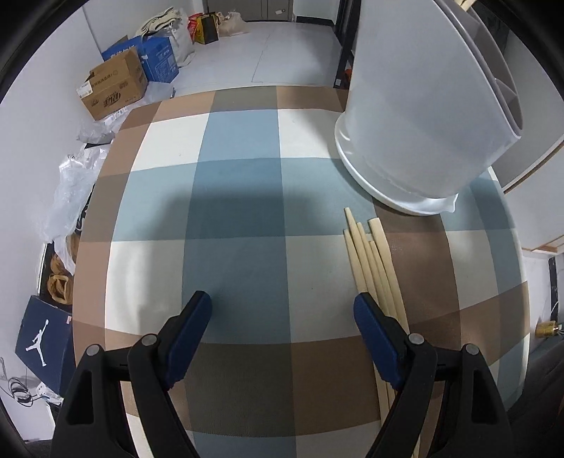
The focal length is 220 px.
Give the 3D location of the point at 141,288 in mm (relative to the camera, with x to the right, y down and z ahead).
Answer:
(-89, 31, 115)

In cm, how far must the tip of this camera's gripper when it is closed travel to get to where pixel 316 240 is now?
4.1

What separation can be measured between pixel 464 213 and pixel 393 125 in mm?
128

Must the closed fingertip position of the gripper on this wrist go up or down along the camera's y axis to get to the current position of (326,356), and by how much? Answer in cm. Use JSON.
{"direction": "down", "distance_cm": 3.1}

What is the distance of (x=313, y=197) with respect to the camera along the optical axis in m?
0.141

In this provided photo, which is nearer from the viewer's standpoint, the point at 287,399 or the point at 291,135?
the point at 287,399

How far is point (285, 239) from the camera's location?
5.12 inches

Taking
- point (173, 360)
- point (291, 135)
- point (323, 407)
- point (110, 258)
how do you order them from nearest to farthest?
point (173, 360) < point (323, 407) < point (110, 258) < point (291, 135)

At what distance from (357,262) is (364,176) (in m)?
0.055

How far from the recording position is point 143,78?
23.53 inches

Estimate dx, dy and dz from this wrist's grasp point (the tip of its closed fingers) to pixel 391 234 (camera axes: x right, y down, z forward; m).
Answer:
(0.074, -0.039, 0.003)

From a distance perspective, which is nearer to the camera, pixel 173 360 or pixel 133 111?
pixel 173 360

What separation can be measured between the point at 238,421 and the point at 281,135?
0.202 meters

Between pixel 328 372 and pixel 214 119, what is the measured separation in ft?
0.688

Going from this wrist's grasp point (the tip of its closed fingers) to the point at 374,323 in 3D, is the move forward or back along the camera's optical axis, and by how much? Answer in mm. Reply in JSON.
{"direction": "back", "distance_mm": 45}

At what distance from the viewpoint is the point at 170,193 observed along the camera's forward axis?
5.43 inches

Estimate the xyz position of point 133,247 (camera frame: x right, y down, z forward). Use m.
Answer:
(-0.101, 0.005, 0.123)

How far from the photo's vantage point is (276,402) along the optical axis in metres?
0.097

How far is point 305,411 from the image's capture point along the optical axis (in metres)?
0.095

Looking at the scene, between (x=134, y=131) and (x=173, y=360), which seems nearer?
(x=173, y=360)

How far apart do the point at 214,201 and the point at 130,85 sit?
2.921 ft

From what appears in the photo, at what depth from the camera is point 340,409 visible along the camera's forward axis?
3.75 inches

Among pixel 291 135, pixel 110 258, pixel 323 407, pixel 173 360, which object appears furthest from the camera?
pixel 291 135

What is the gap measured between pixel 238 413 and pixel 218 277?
83 mm

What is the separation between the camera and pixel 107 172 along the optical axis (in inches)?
5.65

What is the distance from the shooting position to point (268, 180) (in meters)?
0.144

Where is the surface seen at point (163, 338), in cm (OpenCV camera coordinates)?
(-4.8, 4.0, 7.1)
